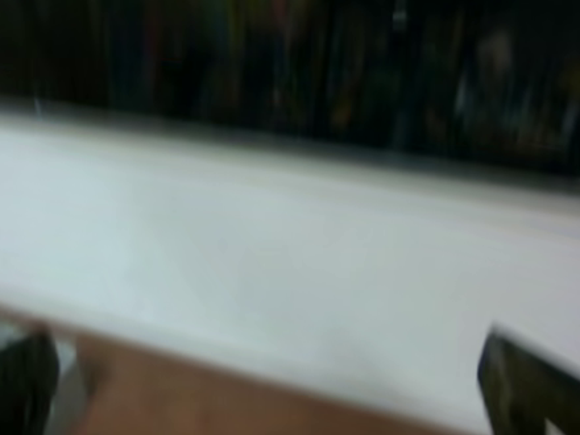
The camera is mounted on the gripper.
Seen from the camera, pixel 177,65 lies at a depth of 0.628 metres.
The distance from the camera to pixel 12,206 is 0.716 metres.
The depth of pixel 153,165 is 0.621 metres.
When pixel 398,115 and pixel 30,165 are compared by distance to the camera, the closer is pixel 398,115.
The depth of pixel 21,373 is 0.078 metres.
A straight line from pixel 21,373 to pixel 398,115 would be 0.570 metres long.
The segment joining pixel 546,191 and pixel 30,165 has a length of 0.759 metres.
